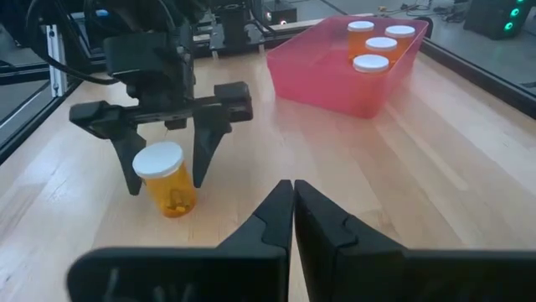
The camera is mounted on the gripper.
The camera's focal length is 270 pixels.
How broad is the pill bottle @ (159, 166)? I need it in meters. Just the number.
0.039
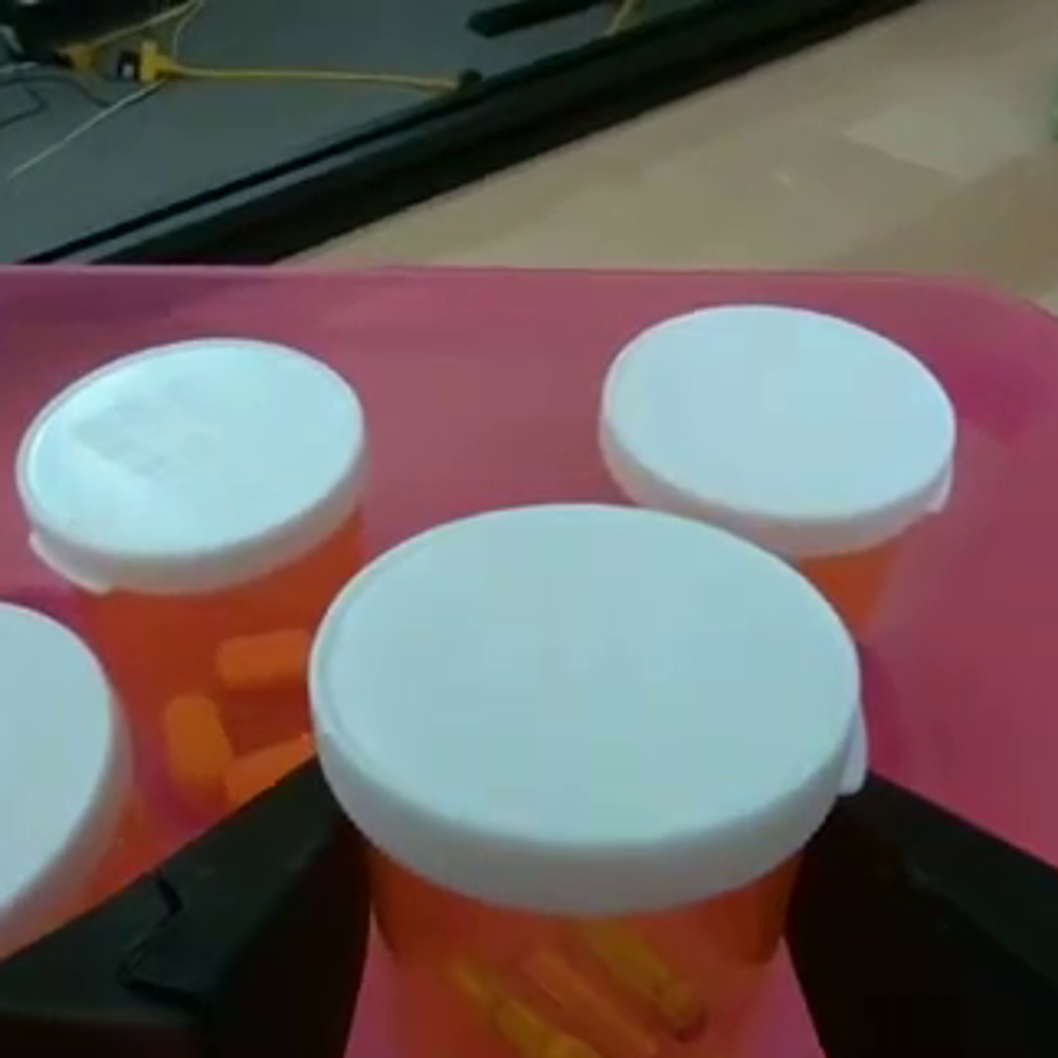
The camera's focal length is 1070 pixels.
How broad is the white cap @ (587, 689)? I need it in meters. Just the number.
0.042
